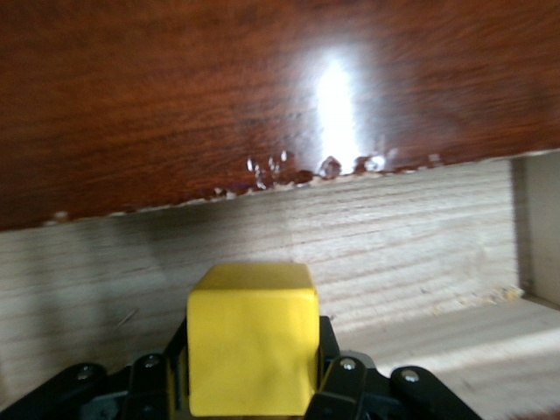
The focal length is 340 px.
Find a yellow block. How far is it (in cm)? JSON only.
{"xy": [251, 312], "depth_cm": 12.7}
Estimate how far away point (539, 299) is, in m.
0.19
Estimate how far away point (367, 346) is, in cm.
17.4
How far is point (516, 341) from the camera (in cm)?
16.1
